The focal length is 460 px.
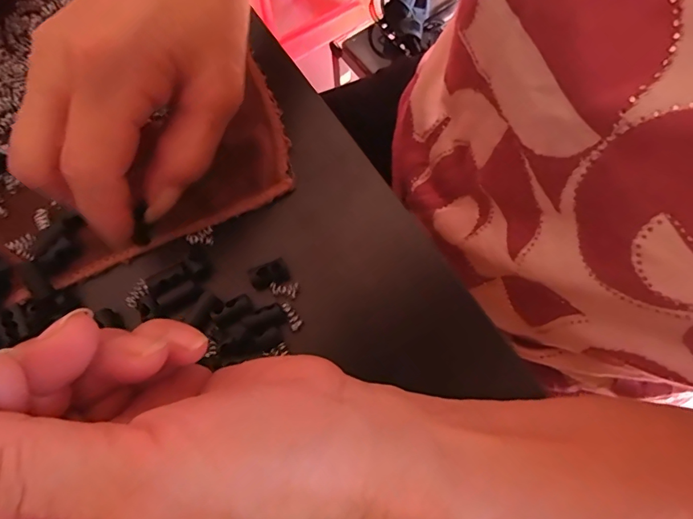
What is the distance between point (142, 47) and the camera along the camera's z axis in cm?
15.6

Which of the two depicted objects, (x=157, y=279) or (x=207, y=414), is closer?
(x=207, y=414)

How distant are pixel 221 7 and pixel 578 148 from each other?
0.155m

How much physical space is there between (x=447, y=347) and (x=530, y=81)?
27.3cm

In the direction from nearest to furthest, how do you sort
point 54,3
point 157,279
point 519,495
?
1. point 519,495
2. point 157,279
3. point 54,3

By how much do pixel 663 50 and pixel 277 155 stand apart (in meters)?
0.167

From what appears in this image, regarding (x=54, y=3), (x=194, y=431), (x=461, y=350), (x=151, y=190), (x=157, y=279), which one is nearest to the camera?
(x=194, y=431)

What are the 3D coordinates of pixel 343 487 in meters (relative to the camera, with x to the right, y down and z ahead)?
(-0.001, 0.060, 0.120)

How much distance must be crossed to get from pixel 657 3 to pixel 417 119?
0.213m

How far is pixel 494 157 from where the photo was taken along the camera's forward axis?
0.838ft

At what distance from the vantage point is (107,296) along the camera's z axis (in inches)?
9.15

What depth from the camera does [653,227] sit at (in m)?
0.171

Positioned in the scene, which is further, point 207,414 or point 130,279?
point 130,279

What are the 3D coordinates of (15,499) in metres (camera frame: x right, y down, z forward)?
(-0.073, 0.053, 0.101)

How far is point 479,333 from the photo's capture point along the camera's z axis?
41.6cm

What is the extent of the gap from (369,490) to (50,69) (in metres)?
0.173

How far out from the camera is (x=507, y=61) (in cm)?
21.3

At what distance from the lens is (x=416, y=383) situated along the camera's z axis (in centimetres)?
40.7

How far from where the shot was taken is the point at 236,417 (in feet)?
0.389

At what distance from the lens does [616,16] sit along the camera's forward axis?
0.527 ft

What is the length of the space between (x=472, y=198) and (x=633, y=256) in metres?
0.128

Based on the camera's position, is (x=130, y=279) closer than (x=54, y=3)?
Yes

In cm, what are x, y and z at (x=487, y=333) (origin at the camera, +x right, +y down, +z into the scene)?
(12.7, 6.6, 41.4)
